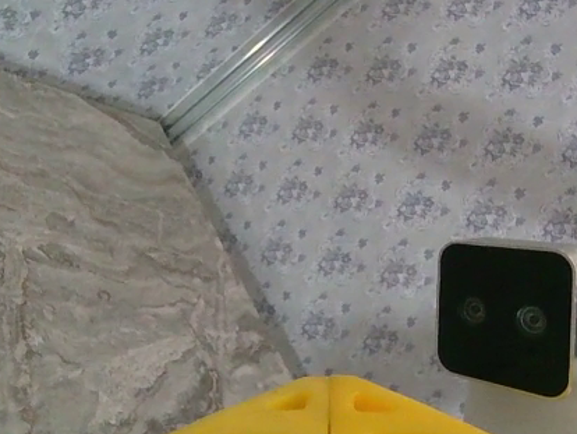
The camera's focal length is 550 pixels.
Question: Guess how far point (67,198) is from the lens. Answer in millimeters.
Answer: 532 mm

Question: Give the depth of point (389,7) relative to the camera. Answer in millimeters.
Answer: 710 mm

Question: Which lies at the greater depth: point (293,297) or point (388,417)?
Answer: point (293,297)

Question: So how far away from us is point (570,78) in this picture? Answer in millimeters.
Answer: 606 mm

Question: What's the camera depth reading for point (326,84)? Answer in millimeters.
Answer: 746 mm

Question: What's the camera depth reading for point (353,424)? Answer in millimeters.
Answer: 73 mm

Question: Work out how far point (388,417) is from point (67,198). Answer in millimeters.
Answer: 511 mm

